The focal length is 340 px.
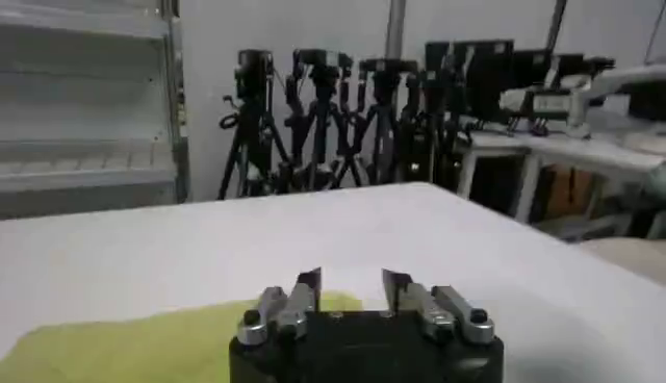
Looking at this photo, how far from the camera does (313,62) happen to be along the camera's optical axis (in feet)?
3.864

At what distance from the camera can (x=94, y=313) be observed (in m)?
0.295

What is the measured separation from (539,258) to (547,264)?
0.058ft

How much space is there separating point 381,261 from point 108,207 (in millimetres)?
1141

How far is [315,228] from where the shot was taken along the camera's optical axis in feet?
1.619

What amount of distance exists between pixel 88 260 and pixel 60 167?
698mm

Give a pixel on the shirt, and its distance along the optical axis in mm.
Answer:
[126, 348], 260 mm

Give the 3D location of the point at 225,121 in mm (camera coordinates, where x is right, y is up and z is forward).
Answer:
(-393, 270, 1241)

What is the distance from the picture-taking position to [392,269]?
0.405m

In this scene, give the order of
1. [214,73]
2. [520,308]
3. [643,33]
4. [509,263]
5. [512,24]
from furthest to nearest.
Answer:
[643,33] → [512,24] → [214,73] → [509,263] → [520,308]

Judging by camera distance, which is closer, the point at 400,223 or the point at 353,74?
the point at 400,223

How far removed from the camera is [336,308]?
12.72 inches

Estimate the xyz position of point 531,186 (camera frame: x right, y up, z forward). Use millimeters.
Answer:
(881, 41, 1526)

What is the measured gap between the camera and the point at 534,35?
7.193 feet

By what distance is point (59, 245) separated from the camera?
1.298 feet

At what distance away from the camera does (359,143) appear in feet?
4.982

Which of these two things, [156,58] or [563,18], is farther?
[563,18]

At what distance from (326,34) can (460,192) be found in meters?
0.960
